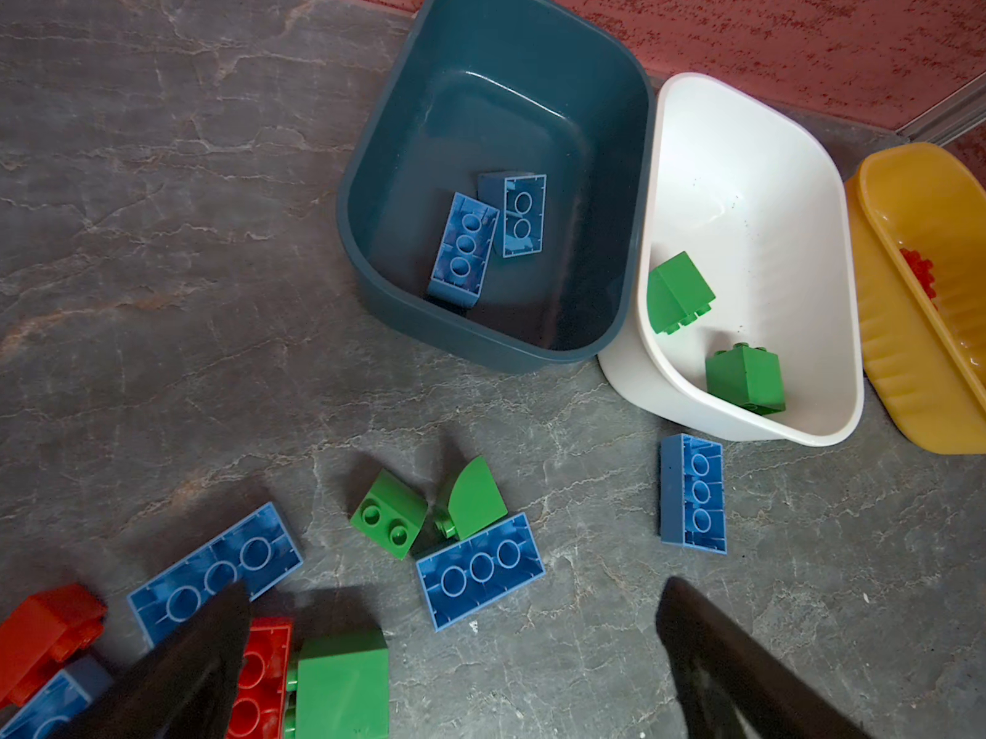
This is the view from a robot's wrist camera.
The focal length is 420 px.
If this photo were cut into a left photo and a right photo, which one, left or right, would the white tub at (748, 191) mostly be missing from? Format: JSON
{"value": "left"}
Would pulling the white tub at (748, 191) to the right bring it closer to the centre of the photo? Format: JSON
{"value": "no"}
